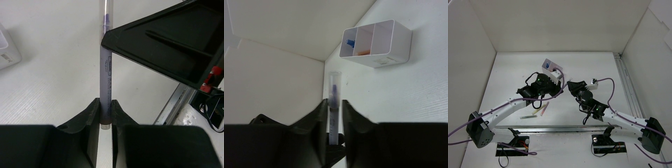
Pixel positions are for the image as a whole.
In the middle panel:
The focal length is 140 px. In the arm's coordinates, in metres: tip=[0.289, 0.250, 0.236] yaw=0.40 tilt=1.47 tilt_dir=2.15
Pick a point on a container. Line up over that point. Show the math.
Container: at (392, 49)
Spot straight below the gripper: (334, 102)
Error right in the image ≈ -0.034 m, ignoring height (the point only appears right of the landing spot because of the viewpoint)
Error up in the image ≈ 0.179 m
Image right, in the arm's axes = (cos(yaw), sin(yaw)) = (cos(0.40), sin(0.40)) = (0.921, 0.389)
Image up, in the arm's axes = (-sin(yaw), cos(yaw)) = (-0.389, 0.921)
Move = error right * image right + error up * image up = -0.034 * (0.921, 0.389) + 0.179 * (-0.389, 0.921) = (-0.101, 0.152) m
Goal = tip + move = (0.289, 0.250) + (-0.101, 0.152) = (0.188, 0.402) m
Distance to move = sqrt((-0.101)^2 + 0.152^2) = 0.182 m
Lined up already (within 0.02 m)? 0.182 >= 0.02, so no
